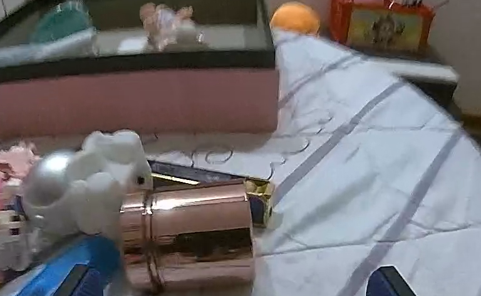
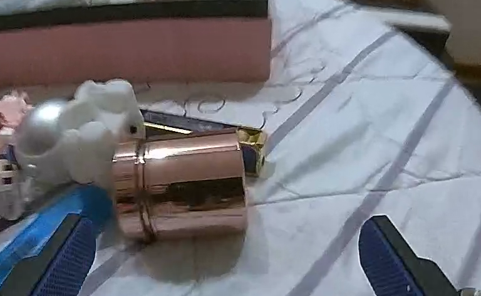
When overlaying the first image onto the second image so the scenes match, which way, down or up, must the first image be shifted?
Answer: Up.
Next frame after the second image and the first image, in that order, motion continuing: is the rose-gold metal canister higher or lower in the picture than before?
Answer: Lower.
